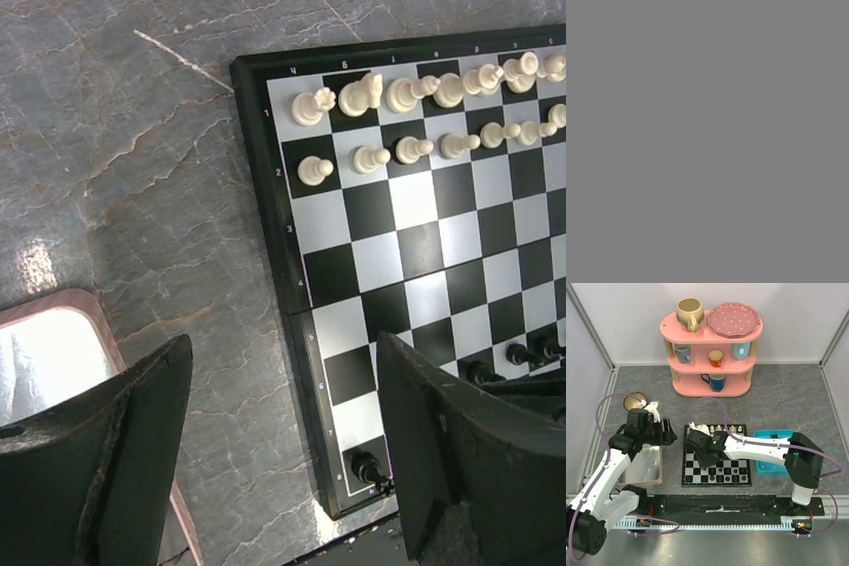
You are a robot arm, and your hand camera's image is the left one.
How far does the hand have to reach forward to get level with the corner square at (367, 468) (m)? 0.017 m
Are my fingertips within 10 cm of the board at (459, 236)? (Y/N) N
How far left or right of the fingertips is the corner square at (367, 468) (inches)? 2.0 in right
